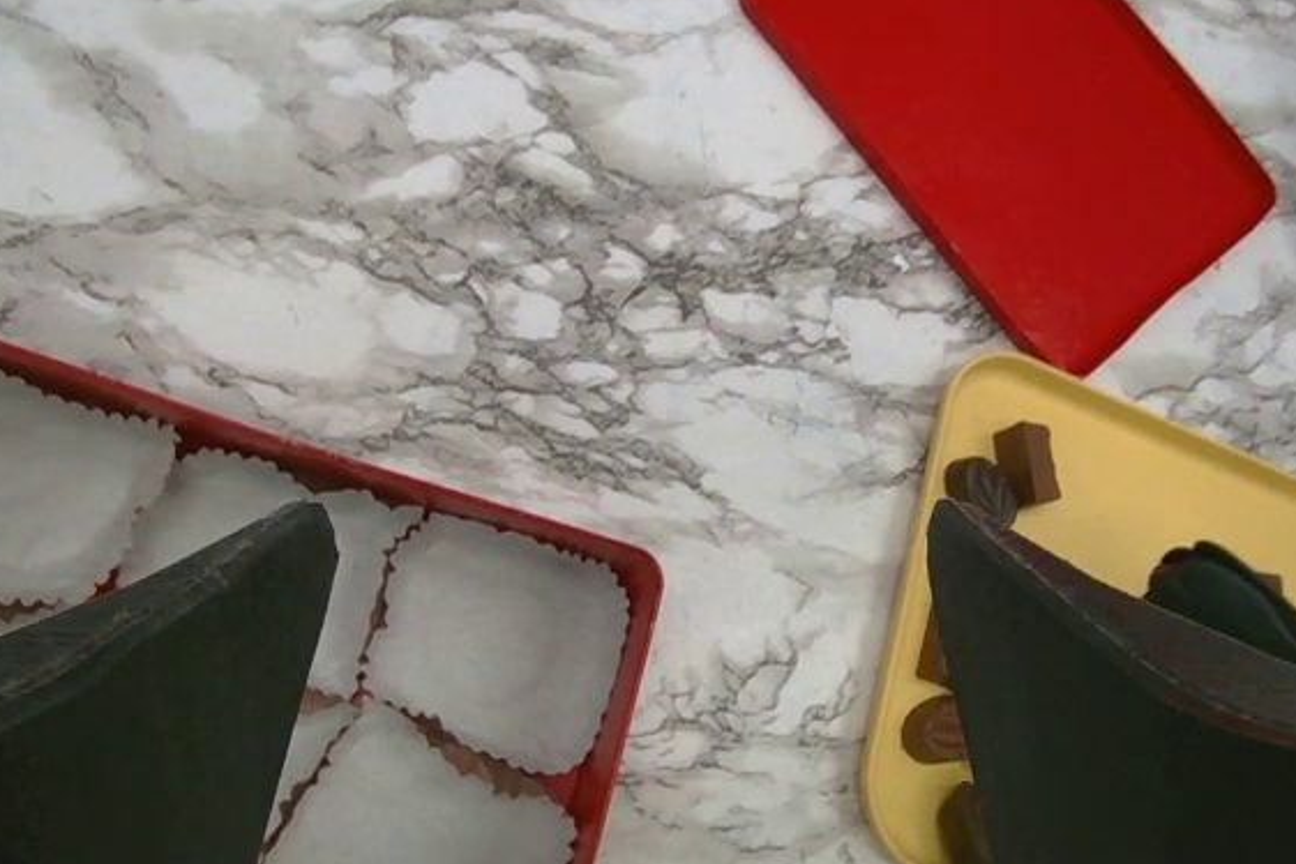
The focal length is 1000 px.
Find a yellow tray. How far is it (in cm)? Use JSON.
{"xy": [1165, 489], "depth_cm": 45.6}
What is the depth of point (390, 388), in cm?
37.6
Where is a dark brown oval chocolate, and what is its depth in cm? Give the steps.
Position in the image: (974, 475)
Opposite edges: (949, 467), (1017, 502)
Size in the image = √((1017 - 949)² + (502 - 467)²) = 76 px
True size ≈ 3.1 cm
Depth = focal length × true size / size in the image = 1000 × 3.1 / 76 = 40.8 cm
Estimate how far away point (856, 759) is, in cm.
38.1
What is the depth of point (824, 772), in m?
0.376
